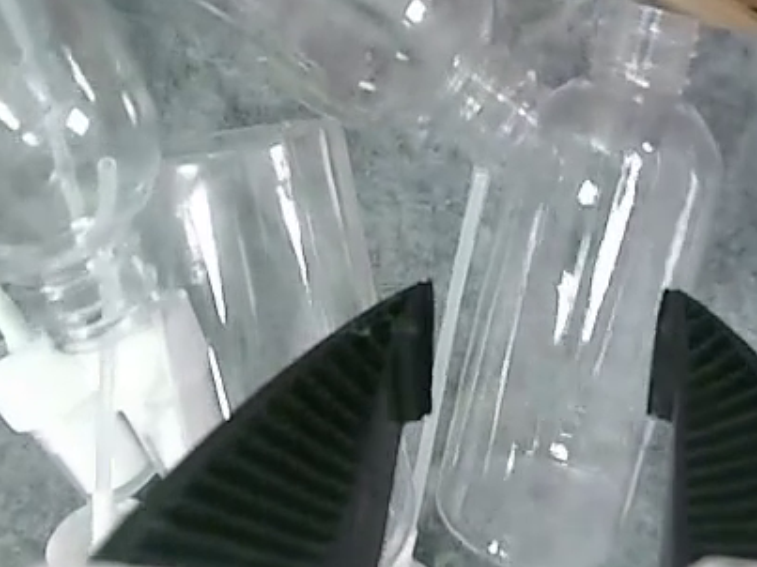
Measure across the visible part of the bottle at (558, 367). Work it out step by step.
True size ≈ 14.2 cm
Endpoints: (502, 566), (660, 10)
Apparent size = √((660 - 502)² + (566 - 10)²) = 578 px
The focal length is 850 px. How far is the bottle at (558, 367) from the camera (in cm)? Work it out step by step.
Distance from the camera = focal length × true size / apparent size = 850 × 14.2 / 578 = 20.9 cm
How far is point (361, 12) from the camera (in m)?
0.18
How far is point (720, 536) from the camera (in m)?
0.09
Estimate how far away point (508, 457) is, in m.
0.21
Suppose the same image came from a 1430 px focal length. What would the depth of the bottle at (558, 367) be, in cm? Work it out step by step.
Distance from the camera = focal length × true size / apparent size = 1430 × 14.2 / 578 = 35.1 cm
